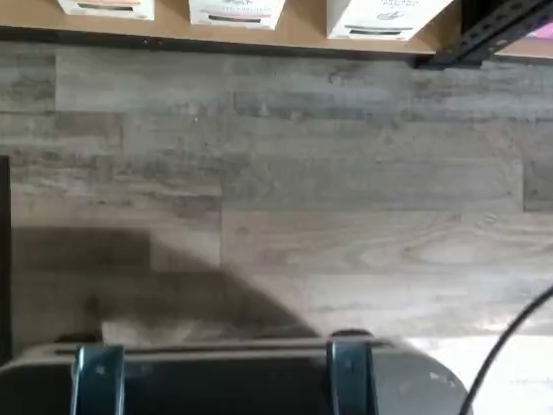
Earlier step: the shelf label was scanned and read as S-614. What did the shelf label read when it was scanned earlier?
It read S-614.

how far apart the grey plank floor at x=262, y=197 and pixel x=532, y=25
Approximately 431 millimetres.

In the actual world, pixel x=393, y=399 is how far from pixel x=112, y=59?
Approximately 631 millimetres.

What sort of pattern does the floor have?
It has a wood-grain pattern laid out in planks.

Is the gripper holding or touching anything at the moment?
No, the gripper doesn't appear to be holding or touching anything.

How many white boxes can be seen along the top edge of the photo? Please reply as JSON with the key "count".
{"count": 3}

